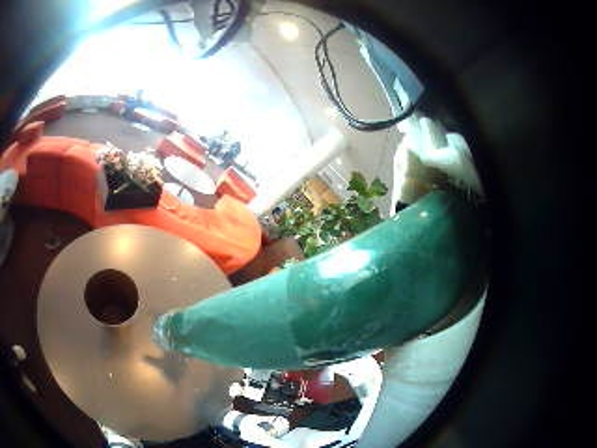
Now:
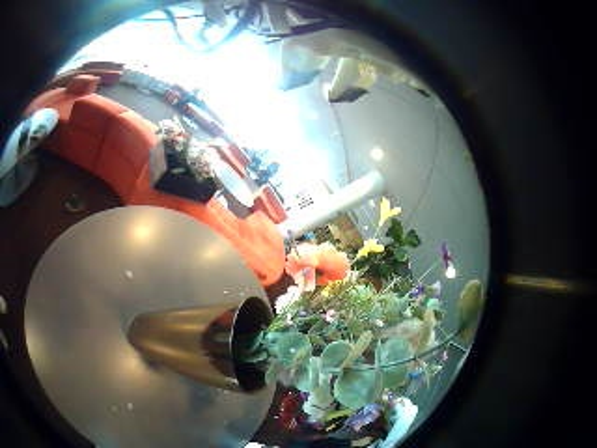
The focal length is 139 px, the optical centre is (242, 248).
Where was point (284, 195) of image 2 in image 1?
[254, 170]
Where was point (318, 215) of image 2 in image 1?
[288, 185]
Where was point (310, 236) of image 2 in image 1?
[285, 206]
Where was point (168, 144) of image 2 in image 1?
[109, 167]
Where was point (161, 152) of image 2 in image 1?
[103, 177]
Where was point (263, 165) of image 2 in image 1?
[225, 147]
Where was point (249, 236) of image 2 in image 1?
[214, 224]
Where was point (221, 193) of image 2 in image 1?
[181, 189]
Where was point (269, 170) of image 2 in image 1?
[231, 151]
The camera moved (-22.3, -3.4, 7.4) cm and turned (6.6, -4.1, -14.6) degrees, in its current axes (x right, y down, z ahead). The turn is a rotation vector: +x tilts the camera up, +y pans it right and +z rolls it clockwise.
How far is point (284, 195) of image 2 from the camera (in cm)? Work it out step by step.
In image 1: (254, 170)
Lens distortion: too large to triangulate
Depth ~ 492.4 cm
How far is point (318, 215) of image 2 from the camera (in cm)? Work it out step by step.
In image 1: (288, 185)
Lens distortion: too large to triangulate
Depth ~ 270.5 cm
